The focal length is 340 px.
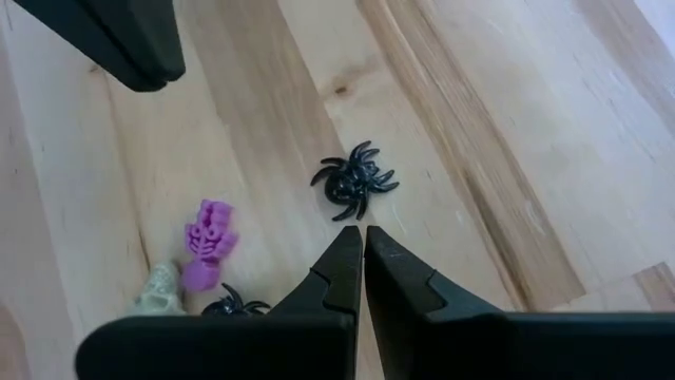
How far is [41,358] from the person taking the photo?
139 mm

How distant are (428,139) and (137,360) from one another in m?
0.122

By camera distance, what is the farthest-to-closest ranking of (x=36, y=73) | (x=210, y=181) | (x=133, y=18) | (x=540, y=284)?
(x=36, y=73) > (x=210, y=181) > (x=540, y=284) > (x=133, y=18)

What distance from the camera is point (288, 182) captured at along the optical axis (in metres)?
0.140

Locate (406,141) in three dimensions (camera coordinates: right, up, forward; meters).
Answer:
(0.028, 0.018, 0.137)

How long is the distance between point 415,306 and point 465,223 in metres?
0.076

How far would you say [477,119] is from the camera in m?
0.135

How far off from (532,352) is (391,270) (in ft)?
0.135

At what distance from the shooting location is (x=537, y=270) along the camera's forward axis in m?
0.123

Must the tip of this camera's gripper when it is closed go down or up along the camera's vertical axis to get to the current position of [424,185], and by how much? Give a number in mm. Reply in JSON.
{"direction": "up", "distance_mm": 20}

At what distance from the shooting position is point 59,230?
0.148 m

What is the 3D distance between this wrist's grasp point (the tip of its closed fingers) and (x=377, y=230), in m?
0.008

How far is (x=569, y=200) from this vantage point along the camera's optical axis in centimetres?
12.6

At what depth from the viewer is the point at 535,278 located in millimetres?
123

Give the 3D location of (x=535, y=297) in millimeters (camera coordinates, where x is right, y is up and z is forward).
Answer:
(71, -39, 122)

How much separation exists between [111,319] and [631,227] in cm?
20.3

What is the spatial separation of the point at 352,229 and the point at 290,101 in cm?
7.0

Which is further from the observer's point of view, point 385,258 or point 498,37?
point 498,37

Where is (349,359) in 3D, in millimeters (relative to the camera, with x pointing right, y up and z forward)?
(1, -18, 35)

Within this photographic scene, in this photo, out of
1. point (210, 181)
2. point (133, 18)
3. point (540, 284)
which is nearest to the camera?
point (133, 18)

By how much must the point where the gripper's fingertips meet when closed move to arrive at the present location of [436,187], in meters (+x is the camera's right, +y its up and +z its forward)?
(0.028, 0.019, 0.024)

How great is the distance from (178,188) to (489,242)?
0.127m

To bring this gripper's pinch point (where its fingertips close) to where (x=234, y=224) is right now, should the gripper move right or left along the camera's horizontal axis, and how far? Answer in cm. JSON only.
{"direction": "left", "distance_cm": 5.2}

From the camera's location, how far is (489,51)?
0.140 m

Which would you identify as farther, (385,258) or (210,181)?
(210,181)

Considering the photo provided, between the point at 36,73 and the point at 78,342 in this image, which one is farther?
the point at 36,73

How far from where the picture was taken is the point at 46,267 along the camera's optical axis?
0.479ft
